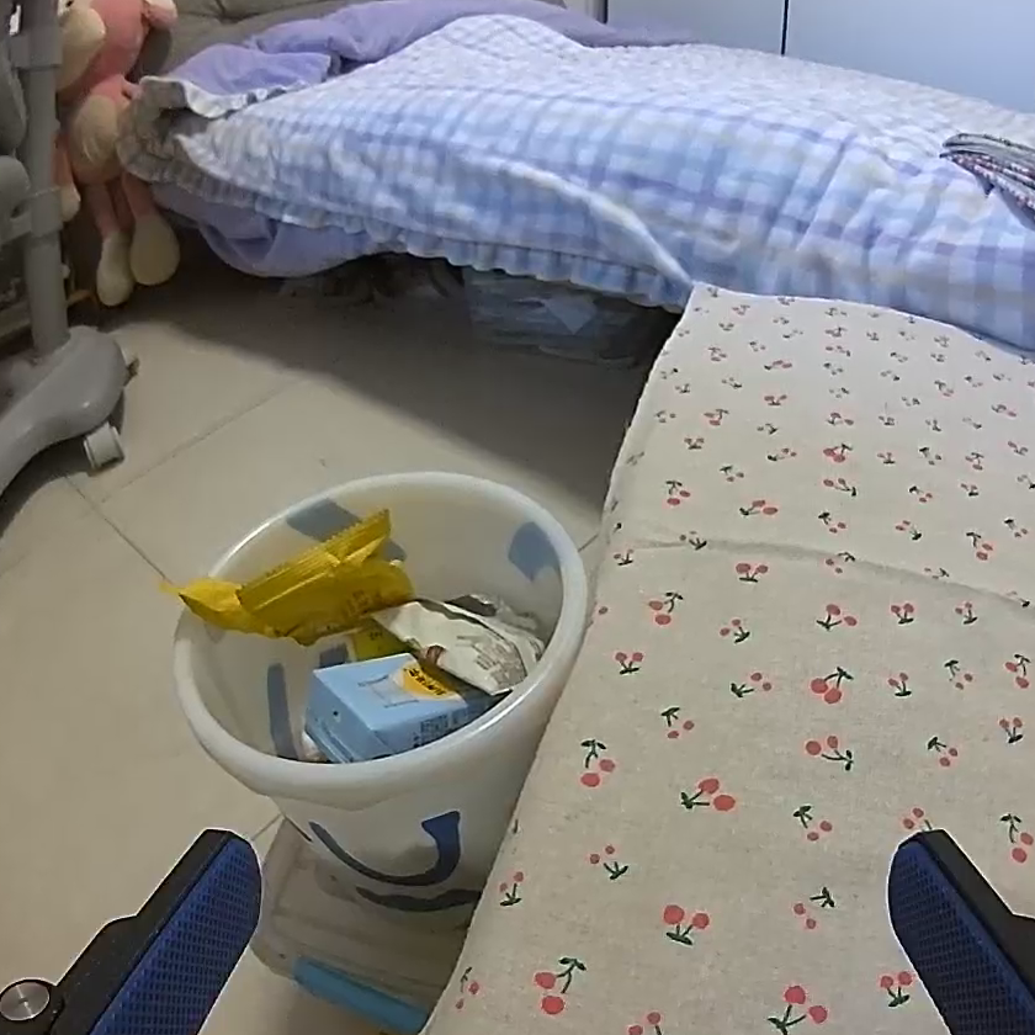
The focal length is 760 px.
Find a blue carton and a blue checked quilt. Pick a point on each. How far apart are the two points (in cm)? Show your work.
Blue carton: at (372, 710), depth ≈ 30.1 cm
Blue checked quilt: at (516, 148), depth ≈ 69.7 cm
Gap across the image ≈ 54.2 cm
Depth gap = 69.7 - 30.1 = 39.6 cm
Distance = sqrt(gap across the image^2 + depth gap^2) = sqrt(54.2^2 + 39.6^2) = 67.1 cm
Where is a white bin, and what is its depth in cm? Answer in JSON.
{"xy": [414, 826], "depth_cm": 29.4}
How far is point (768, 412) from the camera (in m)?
0.411
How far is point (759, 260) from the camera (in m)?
0.597
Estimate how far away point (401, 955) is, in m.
0.385
